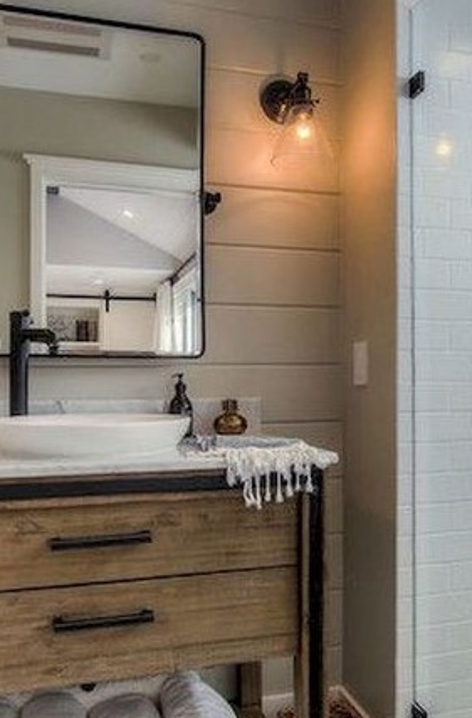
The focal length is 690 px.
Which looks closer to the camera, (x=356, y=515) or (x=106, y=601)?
(x=106, y=601)

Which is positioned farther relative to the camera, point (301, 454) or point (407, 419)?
point (407, 419)

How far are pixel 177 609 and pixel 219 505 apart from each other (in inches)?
9.2

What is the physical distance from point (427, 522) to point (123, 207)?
4.00 ft

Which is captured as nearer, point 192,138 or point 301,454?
point 301,454

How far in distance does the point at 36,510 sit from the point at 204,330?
33.5 inches

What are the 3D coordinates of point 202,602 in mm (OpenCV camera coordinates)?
(-69, 520, 1441)

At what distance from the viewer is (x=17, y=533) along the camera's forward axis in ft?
4.47

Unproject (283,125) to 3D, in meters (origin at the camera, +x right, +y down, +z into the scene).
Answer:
(0.15, -0.70, 2.13)

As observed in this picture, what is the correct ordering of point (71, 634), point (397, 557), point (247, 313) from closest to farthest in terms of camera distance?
point (71, 634) < point (397, 557) < point (247, 313)

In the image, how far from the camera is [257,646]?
147cm

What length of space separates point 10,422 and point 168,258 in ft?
2.49

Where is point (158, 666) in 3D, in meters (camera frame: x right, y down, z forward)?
(-0.16, 0.64, 1.41)

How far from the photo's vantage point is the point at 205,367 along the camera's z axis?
2.07 meters

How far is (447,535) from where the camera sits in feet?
5.90

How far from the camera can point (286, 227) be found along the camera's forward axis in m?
2.15

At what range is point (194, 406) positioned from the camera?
6.71ft

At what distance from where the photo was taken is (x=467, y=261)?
6.04 feet

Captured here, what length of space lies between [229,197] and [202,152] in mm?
148

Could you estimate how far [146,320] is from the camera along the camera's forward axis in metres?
2.02

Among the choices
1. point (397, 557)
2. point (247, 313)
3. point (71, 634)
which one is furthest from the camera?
point (247, 313)

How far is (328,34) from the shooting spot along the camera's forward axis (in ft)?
7.26

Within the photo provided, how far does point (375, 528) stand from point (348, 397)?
42 centimetres
